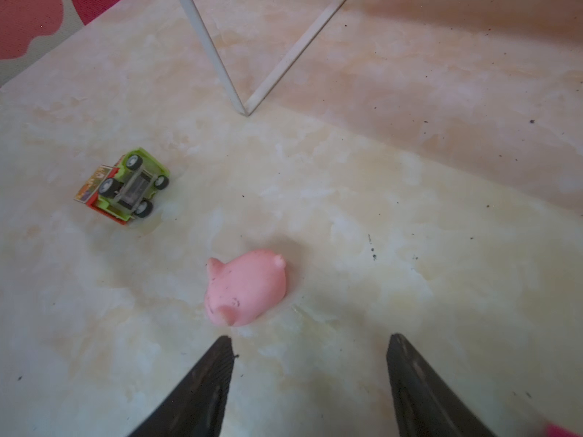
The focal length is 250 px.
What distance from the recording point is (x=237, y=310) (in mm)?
127

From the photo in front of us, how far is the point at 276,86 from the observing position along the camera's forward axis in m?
0.221

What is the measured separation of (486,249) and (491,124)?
84mm

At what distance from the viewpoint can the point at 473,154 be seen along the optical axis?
0.483 feet

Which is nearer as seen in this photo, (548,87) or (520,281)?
(520,281)

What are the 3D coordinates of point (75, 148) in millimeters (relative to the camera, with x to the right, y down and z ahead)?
(-211, -65, 253)

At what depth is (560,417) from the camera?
0.095 metres

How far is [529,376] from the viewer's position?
102 mm

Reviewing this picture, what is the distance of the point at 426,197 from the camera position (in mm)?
144

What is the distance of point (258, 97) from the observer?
21.7 centimetres

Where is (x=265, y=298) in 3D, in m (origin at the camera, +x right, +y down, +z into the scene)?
(-0.013, 0.039, 0.131)

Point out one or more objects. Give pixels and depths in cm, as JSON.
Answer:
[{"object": "green truck", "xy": [125, 187], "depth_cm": 17.8}, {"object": "pig", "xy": [246, 290], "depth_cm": 12.8}]

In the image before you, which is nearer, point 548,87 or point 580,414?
point 580,414

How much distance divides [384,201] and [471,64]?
0.131 meters

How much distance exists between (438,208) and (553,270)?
2.31 inches

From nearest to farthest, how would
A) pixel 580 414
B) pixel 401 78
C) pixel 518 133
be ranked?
pixel 580 414 → pixel 518 133 → pixel 401 78

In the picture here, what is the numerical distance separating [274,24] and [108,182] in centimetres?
22.2

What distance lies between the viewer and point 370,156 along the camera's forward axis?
0.545 ft
